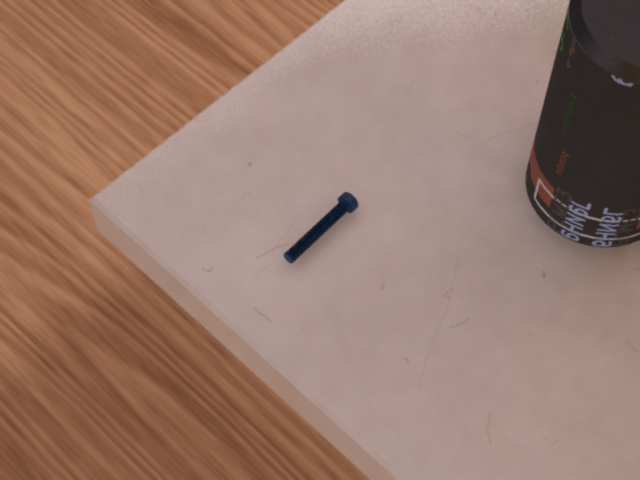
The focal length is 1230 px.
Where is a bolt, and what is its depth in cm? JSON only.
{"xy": [322, 226], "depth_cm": 54.8}
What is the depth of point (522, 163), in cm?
57.4
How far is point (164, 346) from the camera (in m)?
1.233
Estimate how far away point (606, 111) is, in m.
0.469
